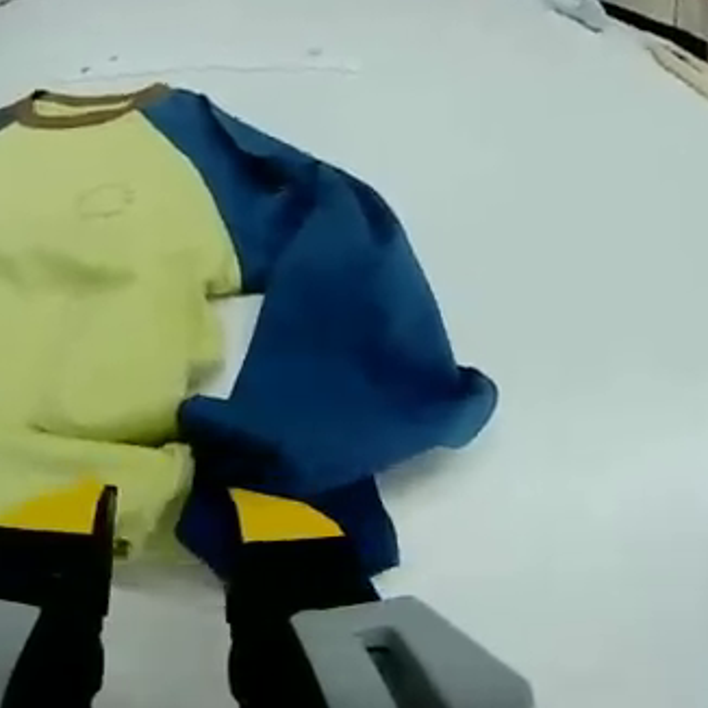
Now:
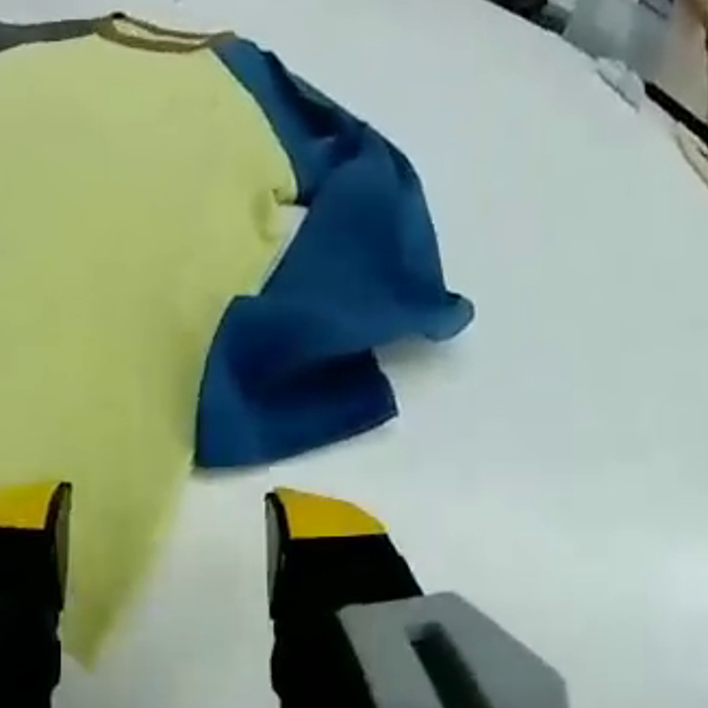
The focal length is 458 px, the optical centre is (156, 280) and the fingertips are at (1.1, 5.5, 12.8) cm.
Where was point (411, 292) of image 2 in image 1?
[413, 384]
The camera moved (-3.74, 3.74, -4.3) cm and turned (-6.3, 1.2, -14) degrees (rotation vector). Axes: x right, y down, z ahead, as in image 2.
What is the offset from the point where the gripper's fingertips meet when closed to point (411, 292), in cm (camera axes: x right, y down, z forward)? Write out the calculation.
Match in image 1: (413, 384)
Lens distortion: too large to triangulate
Depth ≈ 19.8 cm
Right of the camera ≈ 12.4 cm
Down from the camera ≈ 0.5 cm
Offset = (right, down, depth) - fingertips = (12.4, 0.5, 19.8) - (1.1, 5.5, 12.8) = (11.3, -5.0, 7.0) cm
Between the fingers? no
